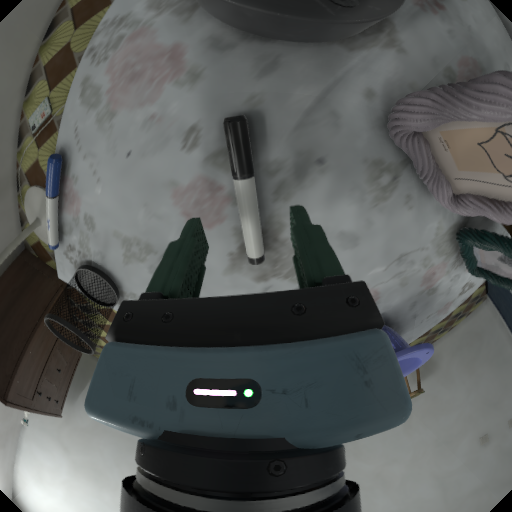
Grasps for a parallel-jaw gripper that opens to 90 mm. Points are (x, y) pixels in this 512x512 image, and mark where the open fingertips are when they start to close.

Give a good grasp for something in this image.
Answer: [[224, 197], [269, 191]]

